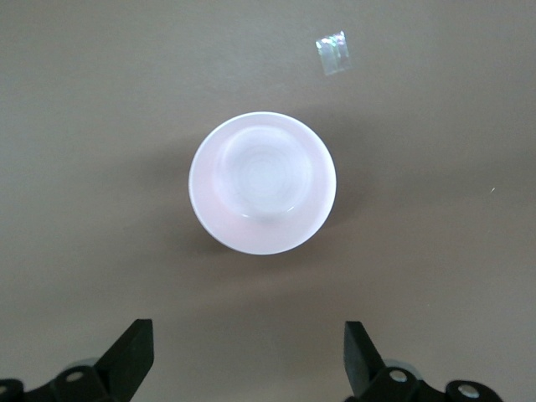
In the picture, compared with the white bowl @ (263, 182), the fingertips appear lower.
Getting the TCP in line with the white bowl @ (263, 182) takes 0.1 in to the right and 2.8 in up.
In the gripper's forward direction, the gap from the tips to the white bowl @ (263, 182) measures 6.0 in.
